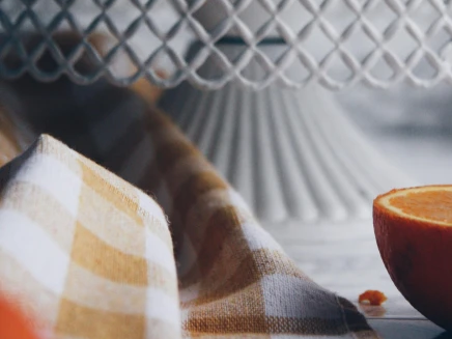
[request] From where this photo was taken, how far away is the pedestal of cake stand?
[reply] About 674 millimeters from the camera.
